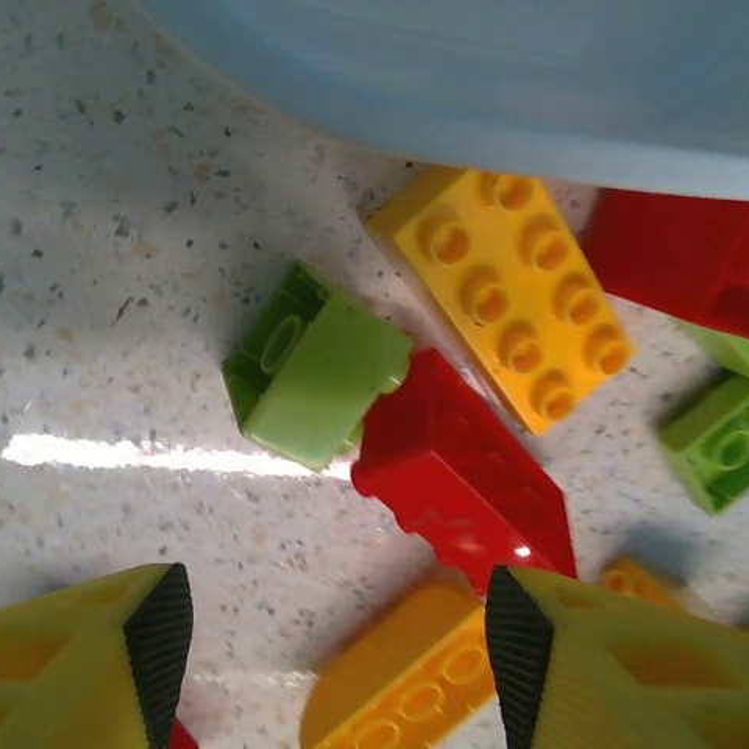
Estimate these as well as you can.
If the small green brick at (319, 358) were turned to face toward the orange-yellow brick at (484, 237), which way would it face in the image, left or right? Right
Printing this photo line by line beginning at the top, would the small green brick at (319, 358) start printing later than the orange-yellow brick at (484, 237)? Yes
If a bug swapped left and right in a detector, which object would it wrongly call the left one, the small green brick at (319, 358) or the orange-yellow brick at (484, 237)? The orange-yellow brick
